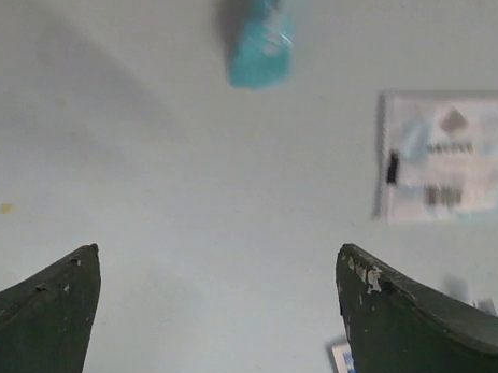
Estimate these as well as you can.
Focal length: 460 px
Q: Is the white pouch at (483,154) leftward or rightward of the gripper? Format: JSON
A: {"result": "right"}
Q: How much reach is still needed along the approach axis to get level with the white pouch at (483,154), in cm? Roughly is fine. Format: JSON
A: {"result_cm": 7}
